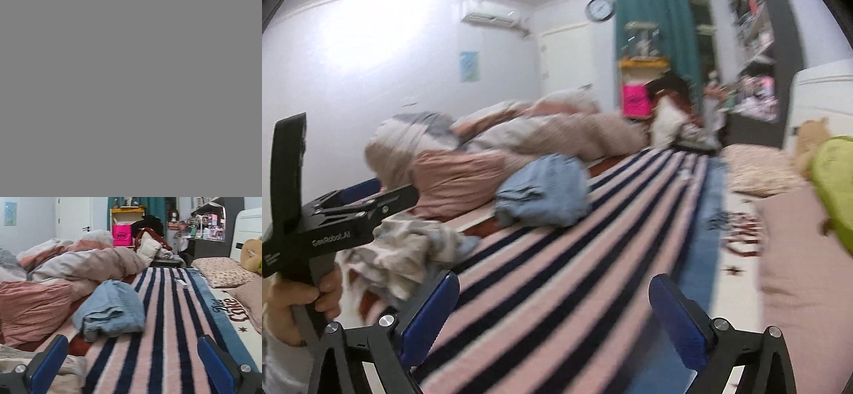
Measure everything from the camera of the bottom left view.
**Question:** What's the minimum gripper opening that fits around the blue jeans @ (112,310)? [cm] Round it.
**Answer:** 25 centimetres.

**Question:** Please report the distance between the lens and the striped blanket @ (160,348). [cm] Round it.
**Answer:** 42 centimetres.

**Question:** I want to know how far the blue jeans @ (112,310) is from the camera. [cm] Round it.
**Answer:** 45 centimetres.

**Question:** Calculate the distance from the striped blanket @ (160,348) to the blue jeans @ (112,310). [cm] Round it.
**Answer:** 18 centimetres.

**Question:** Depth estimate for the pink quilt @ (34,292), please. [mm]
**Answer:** 429 millimetres.

